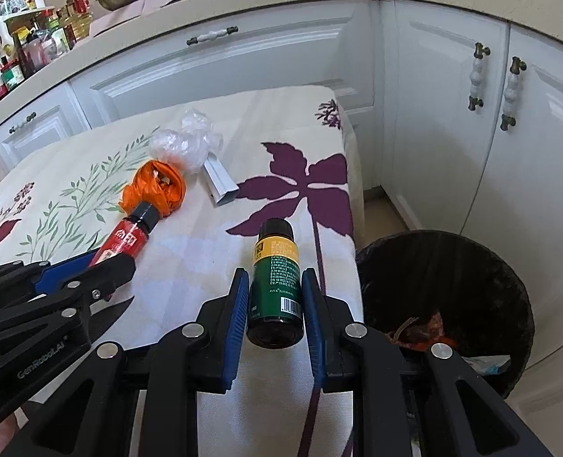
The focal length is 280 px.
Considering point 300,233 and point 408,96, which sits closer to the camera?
point 300,233

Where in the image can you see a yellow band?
(276,248)

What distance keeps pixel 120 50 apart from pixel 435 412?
73.7 cm

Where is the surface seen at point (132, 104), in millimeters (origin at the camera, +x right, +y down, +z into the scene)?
(-371, -303, 582)

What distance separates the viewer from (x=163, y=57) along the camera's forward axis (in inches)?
20.40

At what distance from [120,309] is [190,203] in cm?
10.1

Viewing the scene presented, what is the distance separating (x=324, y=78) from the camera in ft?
2.092

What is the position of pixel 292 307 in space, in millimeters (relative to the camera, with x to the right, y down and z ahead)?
(4, 31, 107)

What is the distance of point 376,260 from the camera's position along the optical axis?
376 millimetres

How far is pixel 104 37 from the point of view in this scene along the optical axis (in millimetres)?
429

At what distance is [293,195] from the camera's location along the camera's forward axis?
0.668 feet

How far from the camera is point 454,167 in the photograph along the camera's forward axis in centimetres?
49.4

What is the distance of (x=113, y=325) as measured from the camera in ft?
0.495

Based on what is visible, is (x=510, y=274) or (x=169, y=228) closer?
(x=169, y=228)

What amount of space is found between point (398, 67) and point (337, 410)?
0.706 metres

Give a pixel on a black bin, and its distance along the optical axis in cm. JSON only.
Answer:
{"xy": [481, 260], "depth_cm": 33.3}

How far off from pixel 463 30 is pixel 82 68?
796 mm

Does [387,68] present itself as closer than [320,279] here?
No

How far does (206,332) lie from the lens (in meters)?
0.079
